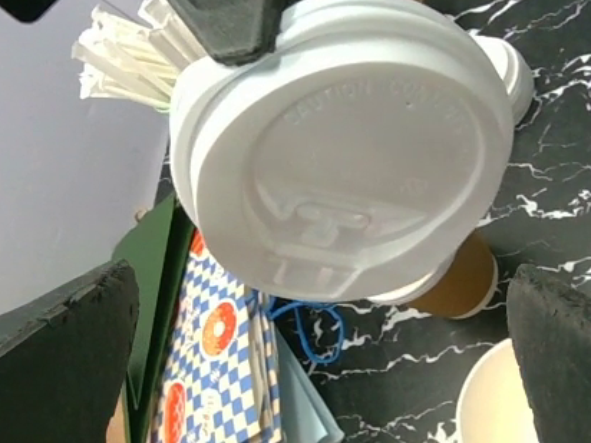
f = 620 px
**Find the depth of pixel [390, 359].**
Estimated at 18.9 in.

**depth of pixel [260, 76]**
Pixel [260, 76] sits about 5.1 in away.

**Estimate the extra distance from the camera to pixel [365, 23] compared with pixel [9, 432].**
1.3 in.

